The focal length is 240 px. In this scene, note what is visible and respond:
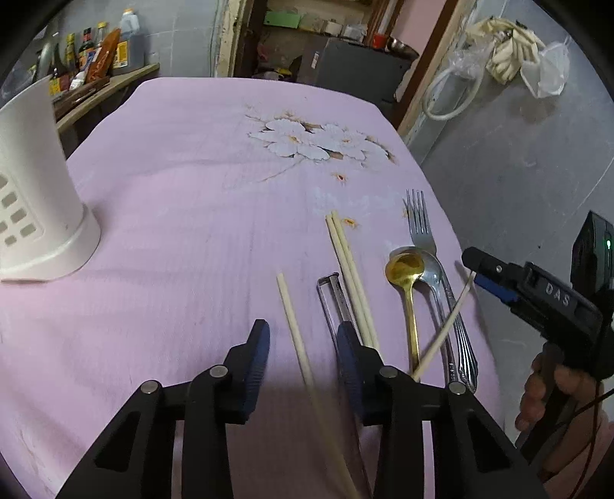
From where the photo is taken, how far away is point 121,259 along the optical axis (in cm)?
12.3

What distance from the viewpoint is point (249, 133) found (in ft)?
0.764

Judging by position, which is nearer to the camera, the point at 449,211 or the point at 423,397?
the point at 423,397

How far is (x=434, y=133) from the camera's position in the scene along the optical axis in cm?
71.4

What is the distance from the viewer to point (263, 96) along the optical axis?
0.303 meters

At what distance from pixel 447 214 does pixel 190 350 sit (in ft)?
2.854

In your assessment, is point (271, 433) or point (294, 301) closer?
point (271, 433)

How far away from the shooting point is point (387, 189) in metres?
0.218

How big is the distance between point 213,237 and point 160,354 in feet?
0.264

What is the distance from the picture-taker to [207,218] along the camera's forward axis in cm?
15.3

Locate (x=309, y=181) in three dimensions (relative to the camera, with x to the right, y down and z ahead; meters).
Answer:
(0.005, -0.075, 0.196)

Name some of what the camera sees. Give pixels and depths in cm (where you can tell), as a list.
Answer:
- white utensil holder [34,200]
- steel spoon [435,268]: 15.9 cm
- fork [420,230]: 19.6 cm
- gold spoon [407,276]: 15.4 cm
- metal peeler [331,295]: 14.2 cm
- single wooden chopstick [293,329]: 12.5 cm

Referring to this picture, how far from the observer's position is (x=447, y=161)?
69.4 cm

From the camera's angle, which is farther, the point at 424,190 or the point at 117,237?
the point at 424,190

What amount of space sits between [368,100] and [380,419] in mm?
1289

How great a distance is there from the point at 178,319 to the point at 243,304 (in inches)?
1.49

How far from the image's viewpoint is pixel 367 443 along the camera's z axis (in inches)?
3.83

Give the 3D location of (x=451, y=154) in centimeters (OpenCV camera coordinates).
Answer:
(54.3, -41.4, 66.9)
